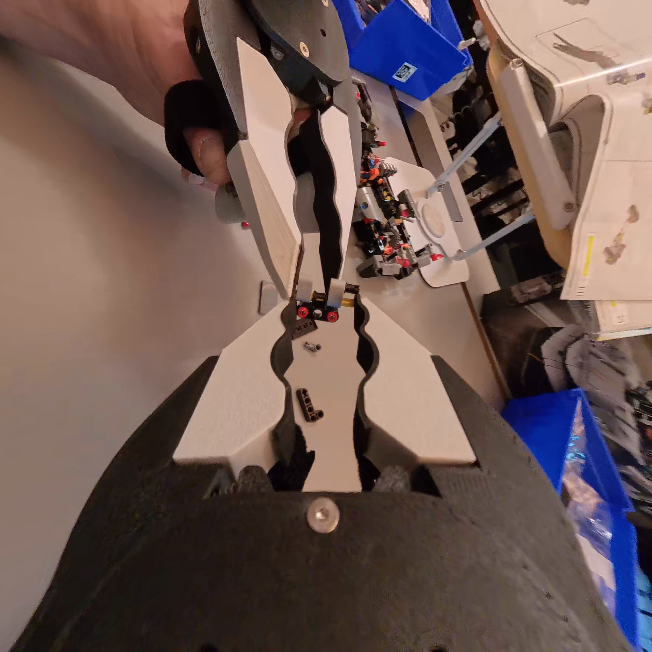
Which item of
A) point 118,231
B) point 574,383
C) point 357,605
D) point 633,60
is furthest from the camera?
point 574,383

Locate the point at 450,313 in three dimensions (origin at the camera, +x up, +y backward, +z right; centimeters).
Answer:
(2.0, -44.3, 20.2)

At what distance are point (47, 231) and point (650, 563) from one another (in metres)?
1.492

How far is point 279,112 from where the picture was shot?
0.392ft

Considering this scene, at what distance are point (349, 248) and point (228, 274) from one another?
0.160 meters

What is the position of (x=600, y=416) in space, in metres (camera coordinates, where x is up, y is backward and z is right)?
(-0.139, -0.418, 0.419)

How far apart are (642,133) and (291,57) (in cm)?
33.7

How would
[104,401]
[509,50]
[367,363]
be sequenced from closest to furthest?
[367,363] < [104,401] < [509,50]

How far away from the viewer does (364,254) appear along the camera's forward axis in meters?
0.350

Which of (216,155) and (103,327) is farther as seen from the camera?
(103,327)

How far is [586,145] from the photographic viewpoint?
11.02 inches

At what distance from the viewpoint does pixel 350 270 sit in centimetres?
32.6

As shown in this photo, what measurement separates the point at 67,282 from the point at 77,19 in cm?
13.9

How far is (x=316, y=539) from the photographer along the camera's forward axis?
0.046 m

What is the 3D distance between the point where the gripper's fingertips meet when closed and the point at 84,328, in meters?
0.150

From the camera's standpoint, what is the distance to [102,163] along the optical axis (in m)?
0.196

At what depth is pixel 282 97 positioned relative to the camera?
0.121 meters

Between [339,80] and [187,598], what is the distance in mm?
203

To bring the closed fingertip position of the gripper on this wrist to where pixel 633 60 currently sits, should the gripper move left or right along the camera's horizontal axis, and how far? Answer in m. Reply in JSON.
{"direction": "right", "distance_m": 0.328}

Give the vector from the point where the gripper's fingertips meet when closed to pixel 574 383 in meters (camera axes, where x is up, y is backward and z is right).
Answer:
(-0.105, -0.276, 0.388)

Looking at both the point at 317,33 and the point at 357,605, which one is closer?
the point at 357,605

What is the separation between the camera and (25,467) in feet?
0.458

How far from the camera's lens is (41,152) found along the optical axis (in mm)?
176

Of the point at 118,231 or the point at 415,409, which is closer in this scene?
the point at 415,409

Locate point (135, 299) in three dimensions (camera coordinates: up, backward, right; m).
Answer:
(0.018, -0.187, -0.131)

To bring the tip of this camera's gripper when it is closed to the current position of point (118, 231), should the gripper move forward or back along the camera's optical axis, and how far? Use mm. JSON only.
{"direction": "forward", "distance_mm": 39}

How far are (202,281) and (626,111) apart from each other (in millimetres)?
407
